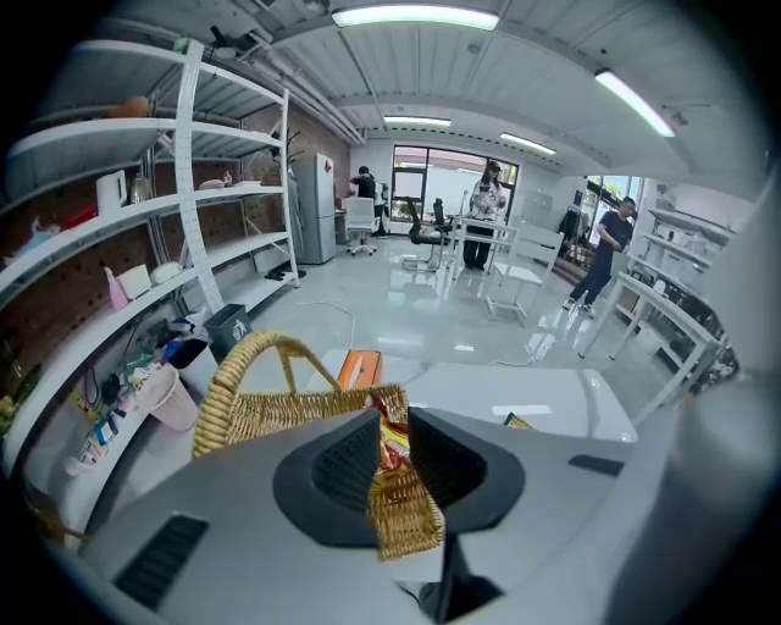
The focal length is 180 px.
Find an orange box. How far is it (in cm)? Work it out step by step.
Position in the image: (361, 370)
Edge pixels: (342, 368), (381, 368)
Apparent size = 381 - 342 = 39 px
Actual size ≈ 8.9 cm
Depth = focal length * actual size / apparent size = 180 * 8.9 / 39 = 41.1 cm
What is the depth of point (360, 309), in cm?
155.7
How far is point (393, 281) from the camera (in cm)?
213.4
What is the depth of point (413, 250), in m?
3.486
